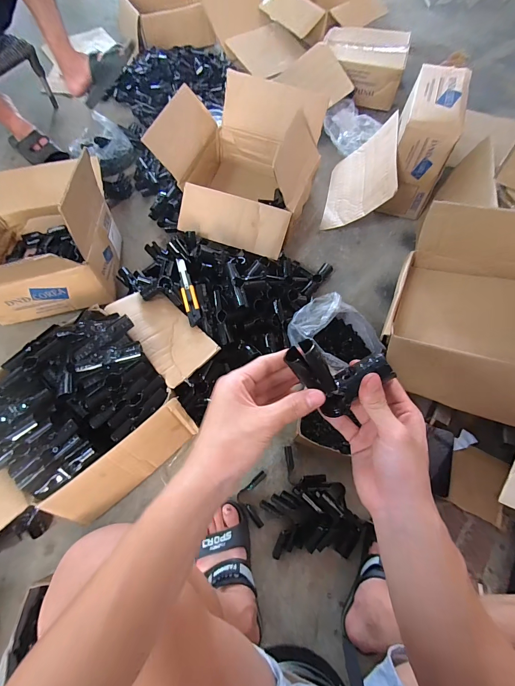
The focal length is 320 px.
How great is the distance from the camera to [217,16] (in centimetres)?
145.8

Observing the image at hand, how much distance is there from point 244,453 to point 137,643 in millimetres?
166

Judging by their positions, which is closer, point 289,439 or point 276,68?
point 289,439

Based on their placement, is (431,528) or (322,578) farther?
(322,578)

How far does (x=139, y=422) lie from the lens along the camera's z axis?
2.076 feet

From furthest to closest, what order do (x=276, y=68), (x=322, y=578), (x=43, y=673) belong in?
(x=276, y=68) > (x=322, y=578) > (x=43, y=673)

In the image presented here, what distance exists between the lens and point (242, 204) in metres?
0.87

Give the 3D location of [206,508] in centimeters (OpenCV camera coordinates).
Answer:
(-4.2, 13.4, 25.5)

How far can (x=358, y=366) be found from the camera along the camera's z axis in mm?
313

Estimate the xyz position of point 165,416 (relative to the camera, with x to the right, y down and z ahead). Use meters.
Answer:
(-0.191, 0.152, 0.654)

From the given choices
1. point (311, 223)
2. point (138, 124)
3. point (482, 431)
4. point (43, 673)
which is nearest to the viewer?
point (43, 673)

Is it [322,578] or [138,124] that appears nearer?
[322,578]

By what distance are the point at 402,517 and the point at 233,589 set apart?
42.8 centimetres

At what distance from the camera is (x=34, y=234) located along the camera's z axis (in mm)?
966

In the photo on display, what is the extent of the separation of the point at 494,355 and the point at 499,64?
156.3cm

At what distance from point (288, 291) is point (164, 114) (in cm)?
59.0

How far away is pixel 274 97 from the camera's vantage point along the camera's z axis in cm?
92.1

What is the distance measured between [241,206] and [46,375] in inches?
24.74

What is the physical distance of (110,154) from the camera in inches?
42.68

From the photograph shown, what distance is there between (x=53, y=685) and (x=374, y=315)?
0.89m

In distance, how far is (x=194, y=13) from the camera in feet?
4.67

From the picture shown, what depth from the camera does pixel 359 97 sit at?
1284mm

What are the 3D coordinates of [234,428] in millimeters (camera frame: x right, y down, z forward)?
(-19, 72, 268)
